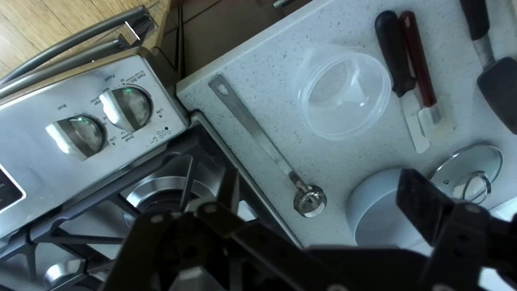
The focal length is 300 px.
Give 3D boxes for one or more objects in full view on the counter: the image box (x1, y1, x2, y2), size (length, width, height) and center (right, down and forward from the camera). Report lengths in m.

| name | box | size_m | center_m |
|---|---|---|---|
| clear plastic container | [294, 45, 391, 140] | [0.111, 0.109, 0.077] | [0.100, -0.074, 0.383] |
| metal ladle | [208, 74, 327, 218] | [0.271, 0.052, 0.046] | [0.017, 0.016, 0.439] |

